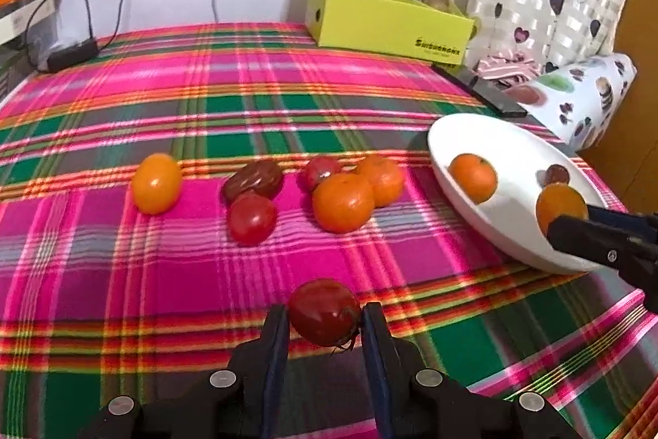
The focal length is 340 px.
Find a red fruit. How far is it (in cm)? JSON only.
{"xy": [323, 166], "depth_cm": 22.1}
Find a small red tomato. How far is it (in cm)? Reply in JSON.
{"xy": [323, 309], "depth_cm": 11.1}
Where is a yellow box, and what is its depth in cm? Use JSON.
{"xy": [363, 4], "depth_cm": 43.8}
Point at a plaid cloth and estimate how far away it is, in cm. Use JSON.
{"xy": [42, 301], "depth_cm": 14.1}
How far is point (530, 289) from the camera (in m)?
0.198
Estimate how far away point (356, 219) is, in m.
0.196
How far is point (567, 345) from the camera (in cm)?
16.9
